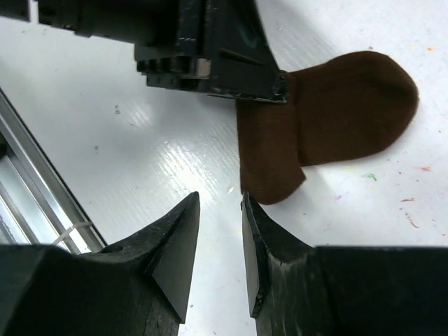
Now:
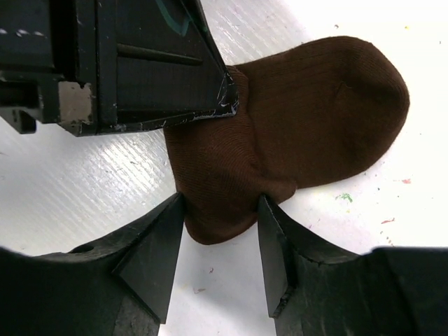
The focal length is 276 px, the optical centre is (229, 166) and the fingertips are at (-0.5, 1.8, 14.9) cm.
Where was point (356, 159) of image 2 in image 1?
[377, 141]
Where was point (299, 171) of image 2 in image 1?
[332, 149]
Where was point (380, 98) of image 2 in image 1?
[397, 96]
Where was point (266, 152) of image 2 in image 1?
[307, 134]
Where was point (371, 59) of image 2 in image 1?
[388, 68]
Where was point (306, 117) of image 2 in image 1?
[339, 110]
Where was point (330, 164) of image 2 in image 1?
[356, 147]
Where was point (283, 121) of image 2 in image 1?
[321, 112]
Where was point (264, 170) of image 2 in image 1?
[305, 146]
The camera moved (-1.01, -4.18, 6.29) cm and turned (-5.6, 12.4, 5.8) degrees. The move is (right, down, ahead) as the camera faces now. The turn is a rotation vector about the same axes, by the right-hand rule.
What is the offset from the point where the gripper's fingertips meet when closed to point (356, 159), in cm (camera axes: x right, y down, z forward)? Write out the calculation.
Match in image 1: (377, 141)
Lens distortion: small
With the camera's turn undone = (377, 141) rotated by (5.6, -12.4, -5.8) degrees = (305, 106)
Shift in y = 106 - 159 = -53 px
Pixels from centre = 106 - 166 = -60 px
Depth = (focal length * move down - pixels from centre * move ahead) / shift = (276 * (-4.18) - (-60) * 6.29) / (-53) = (-1153.68 - (-377.4)) / (-53) = -776.28 / (-53) = 14.6 cm
Right of the camera = (x - centre x) * depth / focal length = (356 - 229) * 14.6 / 276 = 6.7 cm
Down from the camera = (y - centre y) * depth / focal length = (159 - 166) * 14.6 / 276 = -0.4 cm
From the fingertips = (right, down, depth) - fingertips = (6.7, -0.4, 14.6) - (-0.5, 1.8, 14.9) = (7.2, -2.2, -0.3) cm
Between the fingers? no
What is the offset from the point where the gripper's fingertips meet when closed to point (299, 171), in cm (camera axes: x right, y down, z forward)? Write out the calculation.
Match in image 1: (332, 149)
Lens distortion: small
With the camera's turn undone = (332, 149) rotated by (5.6, -12.4, -5.8) degrees = (266, 116)
Shift in y = 116 - 171 = -55 px
Pixels from centre = 116 - 166 = -50 px
Depth = (focal length * move down - pixels from centre * move ahead) / shift = (276 * (-4.18) - (-50) * 6.29) / (-55) = (-1153.68 - (-314.5)) / (-55) = -839.18 / (-55) = 15.3 cm
Right of the camera = (x - centre x) * depth / focal length = (299 - 229) * 15.3 / 276 = 3.9 cm
Down from the camera = (y - centre y) * depth / focal length = (171 - 166) * 15.3 / 276 = 0.3 cm
From the fingertips = (right, down, depth) - fingertips = (3.9, 0.3, 15.3) - (-0.5, 1.8, 14.9) = (4.4, -1.5, 0.4) cm
Between the fingers? maybe
